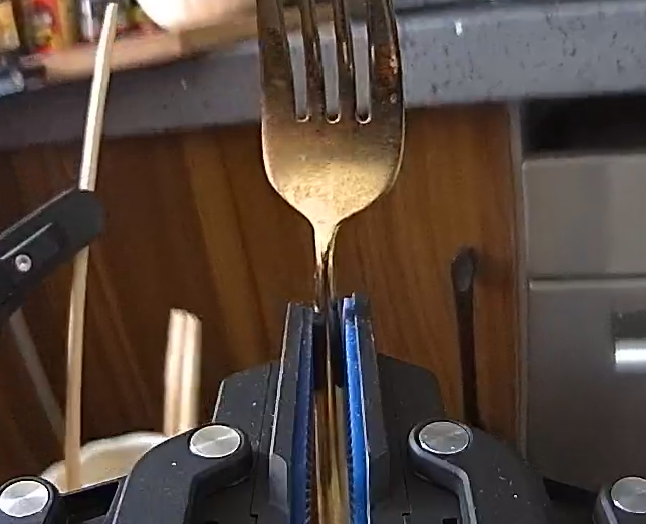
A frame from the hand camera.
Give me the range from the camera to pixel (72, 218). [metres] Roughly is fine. 0.19
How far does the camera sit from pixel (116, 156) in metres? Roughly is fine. 0.43
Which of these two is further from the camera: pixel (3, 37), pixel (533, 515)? pixel (3, 37)
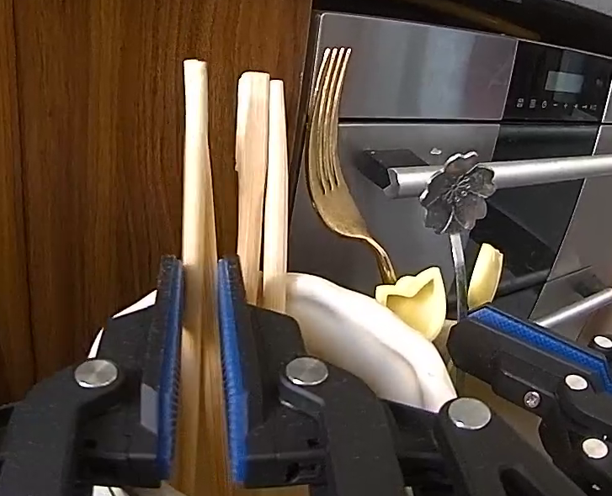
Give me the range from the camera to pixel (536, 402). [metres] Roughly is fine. 0.14
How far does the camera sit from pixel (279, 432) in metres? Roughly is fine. 0.08
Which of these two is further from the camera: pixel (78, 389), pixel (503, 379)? pixel (503, 379)
